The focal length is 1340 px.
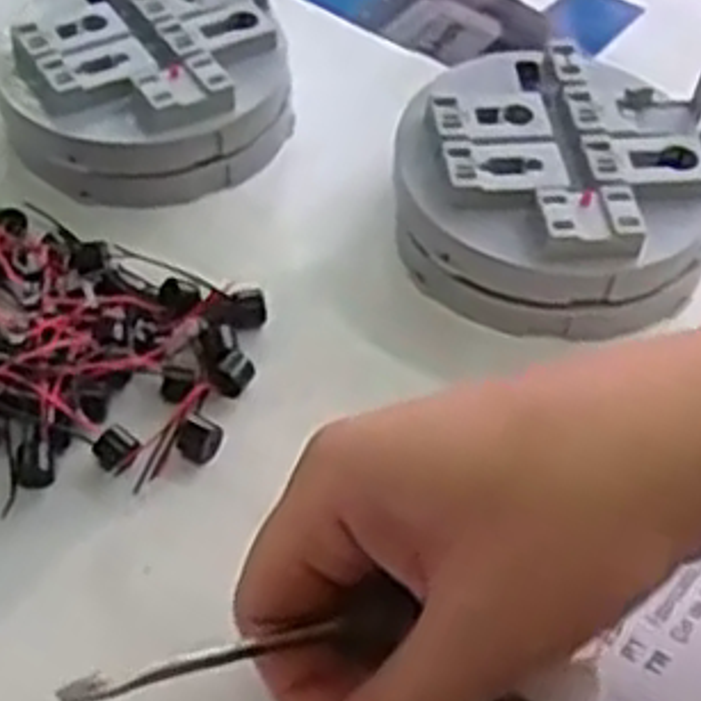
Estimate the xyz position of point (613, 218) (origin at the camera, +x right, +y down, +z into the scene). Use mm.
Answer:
(79, -40, 410)

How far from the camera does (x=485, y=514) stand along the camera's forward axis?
28.8 centimetres

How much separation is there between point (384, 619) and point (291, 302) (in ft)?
0.458

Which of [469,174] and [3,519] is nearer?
[3,519]

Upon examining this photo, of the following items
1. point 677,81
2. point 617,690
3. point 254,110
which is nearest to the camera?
point 617,690

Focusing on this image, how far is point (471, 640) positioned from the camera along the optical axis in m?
0.288

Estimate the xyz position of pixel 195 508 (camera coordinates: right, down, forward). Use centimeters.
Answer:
(-4.5, 4.5, 38.0)

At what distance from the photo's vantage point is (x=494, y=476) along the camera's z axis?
28.9 cm

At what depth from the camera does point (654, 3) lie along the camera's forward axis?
1.788 feet

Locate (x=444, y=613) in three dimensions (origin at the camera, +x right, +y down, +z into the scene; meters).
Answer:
(0.020, 0.057, 0.290)

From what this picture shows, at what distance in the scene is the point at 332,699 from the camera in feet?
1.024

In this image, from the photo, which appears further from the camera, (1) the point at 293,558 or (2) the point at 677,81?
(2) the point at 677,81

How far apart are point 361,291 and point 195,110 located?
0.267ft

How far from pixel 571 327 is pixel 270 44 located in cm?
14.7

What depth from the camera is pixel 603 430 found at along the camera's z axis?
28.6 cm

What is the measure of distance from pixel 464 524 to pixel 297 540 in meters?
0.039

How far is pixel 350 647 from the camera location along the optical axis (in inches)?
12.47

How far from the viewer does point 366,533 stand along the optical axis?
297 millimetres

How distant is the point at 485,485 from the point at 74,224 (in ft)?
0.704

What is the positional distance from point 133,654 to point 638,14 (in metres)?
0.331

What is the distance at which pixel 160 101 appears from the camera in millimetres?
440

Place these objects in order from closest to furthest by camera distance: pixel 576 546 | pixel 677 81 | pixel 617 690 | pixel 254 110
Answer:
pixel 576 546, pixel 617 690, pixel 254 110, pixel 677 81

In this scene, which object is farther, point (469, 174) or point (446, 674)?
point (469, 174)
